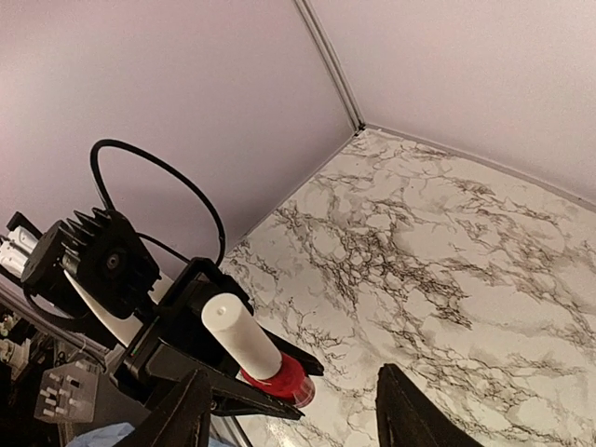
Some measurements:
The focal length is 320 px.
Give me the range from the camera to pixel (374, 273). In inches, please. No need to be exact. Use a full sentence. The depth of pixel (374, 273) is 22 in.
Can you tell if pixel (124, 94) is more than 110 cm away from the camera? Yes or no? No.
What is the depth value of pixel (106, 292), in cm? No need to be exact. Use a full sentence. Relative to the camera, pixel (106, 292) sits at a depth of 13 cm.
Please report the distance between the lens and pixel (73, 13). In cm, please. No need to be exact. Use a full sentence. The camera sees pixel (73, 13) at a depth of 45 cm.
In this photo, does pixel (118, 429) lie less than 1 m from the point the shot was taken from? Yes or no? Yes.
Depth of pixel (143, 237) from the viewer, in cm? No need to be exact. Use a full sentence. Along the camera's viewing axis, pixel (143, 237) is 72 cm out.
